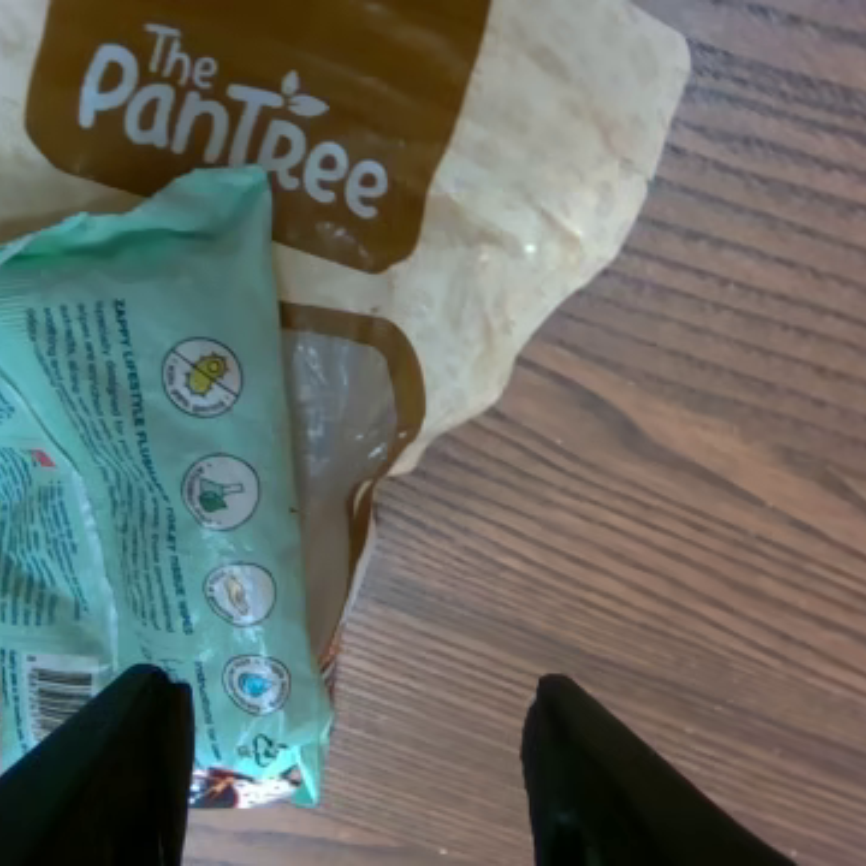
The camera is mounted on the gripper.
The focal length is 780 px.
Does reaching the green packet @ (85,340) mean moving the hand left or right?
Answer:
left
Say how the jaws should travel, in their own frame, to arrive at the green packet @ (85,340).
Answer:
left: 0.041 m, then up: 0.031 m, then forward: 0.047 m
